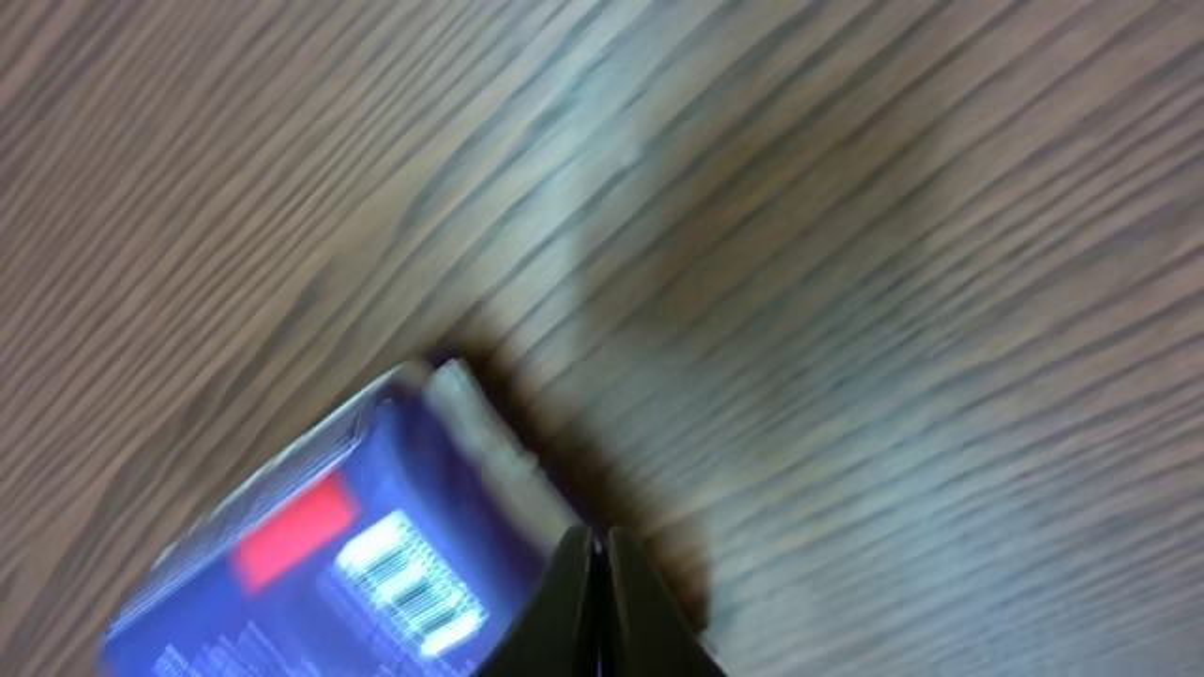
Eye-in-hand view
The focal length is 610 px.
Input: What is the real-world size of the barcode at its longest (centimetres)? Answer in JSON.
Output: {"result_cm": 3.3}
